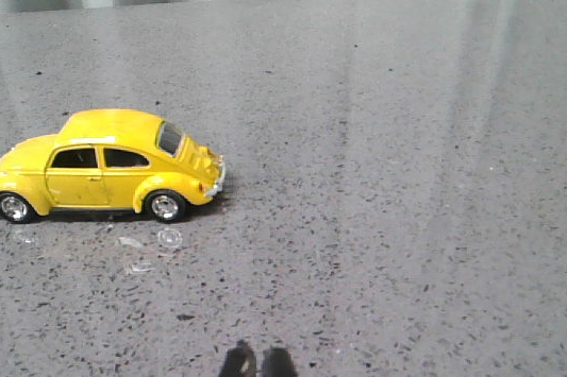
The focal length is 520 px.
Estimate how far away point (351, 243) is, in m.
0.22
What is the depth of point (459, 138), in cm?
29.2
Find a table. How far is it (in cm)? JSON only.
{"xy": [464, 211], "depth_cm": 23.5}
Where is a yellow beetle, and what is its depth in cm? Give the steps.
Pixel: (103, 166)
Endpoints: (104, 109), (104, 210)
Apparent span = 210 - 109 = 101 px
Actual span ≈ 4.7 cm
Depth = focal length * actual span / apparent span = 520 * 4.7 / 101 = 24.2 cm
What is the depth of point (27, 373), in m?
0.17
